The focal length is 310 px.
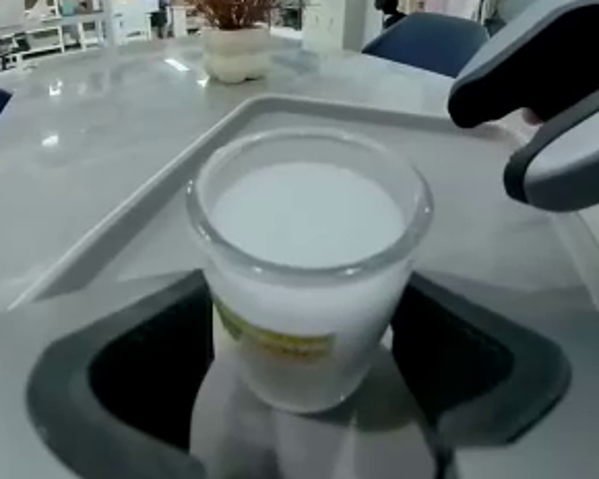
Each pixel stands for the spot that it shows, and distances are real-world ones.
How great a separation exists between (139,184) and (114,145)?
8.4 centimetres

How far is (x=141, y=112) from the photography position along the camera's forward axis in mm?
330

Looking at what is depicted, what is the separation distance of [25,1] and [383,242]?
24.024 feet

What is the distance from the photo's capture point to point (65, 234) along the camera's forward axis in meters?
0.189

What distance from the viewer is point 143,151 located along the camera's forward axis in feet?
0.872

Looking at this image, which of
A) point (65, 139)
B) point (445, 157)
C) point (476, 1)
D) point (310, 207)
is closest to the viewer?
point (310, 207)

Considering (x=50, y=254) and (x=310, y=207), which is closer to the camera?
(x=310, y=207)

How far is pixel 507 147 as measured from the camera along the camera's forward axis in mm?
253

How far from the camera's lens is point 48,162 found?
0.812ft

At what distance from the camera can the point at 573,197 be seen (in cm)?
7.0

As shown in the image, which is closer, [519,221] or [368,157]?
[368,157]

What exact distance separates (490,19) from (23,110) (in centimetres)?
360.1

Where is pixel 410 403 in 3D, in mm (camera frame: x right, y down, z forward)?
(43, 69, 126)

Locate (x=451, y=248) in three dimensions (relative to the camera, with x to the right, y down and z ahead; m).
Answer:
(0.091, 0.010, 0.184)

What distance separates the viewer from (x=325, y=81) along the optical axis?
1.426 ft

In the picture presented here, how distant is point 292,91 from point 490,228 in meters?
0.315

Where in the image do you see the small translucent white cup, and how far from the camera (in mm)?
(308, 252), 67 mm

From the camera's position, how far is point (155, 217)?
186mm
